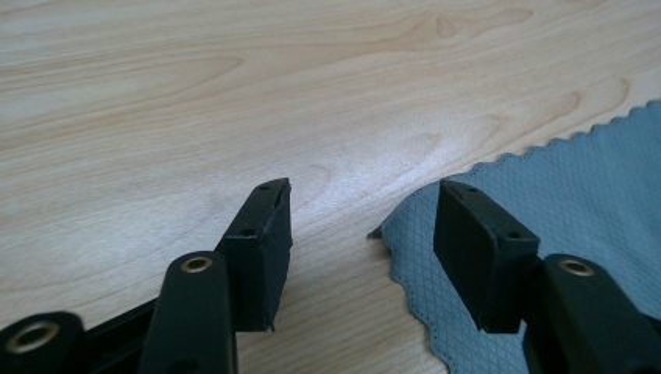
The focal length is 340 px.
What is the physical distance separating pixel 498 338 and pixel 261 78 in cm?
13.4

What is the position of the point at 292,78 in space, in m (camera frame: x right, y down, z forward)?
(-0.016, -0.047, 0.148)

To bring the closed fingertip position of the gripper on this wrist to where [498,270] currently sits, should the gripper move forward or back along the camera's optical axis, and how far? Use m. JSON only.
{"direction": "back", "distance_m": 0.043}

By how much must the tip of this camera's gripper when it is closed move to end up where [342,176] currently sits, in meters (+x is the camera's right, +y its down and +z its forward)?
(-0.006, -0.010, 0.020)

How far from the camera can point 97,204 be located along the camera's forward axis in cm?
11.6

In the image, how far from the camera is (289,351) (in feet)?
0.34

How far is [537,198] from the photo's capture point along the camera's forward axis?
0.14 metres

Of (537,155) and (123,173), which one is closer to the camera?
(123,173)

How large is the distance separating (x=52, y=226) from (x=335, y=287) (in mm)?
97

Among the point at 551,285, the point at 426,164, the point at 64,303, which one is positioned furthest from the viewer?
the point at 426,164

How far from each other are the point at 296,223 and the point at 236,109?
0.179 feet

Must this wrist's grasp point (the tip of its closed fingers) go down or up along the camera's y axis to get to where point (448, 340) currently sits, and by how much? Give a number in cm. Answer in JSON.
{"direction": "down", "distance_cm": 4.5}

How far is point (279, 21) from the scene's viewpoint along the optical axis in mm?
162

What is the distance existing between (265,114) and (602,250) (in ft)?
0.48

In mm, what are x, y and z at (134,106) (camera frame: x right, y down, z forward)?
(-77, -32, 133)

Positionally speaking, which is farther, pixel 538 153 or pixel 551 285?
pixel 538 153

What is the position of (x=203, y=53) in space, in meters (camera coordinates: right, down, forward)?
(-0.055, -0.059, 0.148)

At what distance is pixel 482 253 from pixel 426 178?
0.215 ft

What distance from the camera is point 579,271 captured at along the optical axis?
0.06 meters

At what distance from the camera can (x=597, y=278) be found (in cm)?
6.1

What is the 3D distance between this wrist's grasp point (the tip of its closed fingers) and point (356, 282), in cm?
2.7

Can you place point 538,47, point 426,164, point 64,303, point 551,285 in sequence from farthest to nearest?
point 538,47 → point 426,164 → point 64,303 → point 551,285

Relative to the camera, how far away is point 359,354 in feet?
0.35

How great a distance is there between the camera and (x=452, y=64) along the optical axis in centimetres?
16.4

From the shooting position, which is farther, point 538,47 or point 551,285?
point 538,47

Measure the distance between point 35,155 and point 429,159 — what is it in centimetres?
14.9

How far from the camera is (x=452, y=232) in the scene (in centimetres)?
8.7
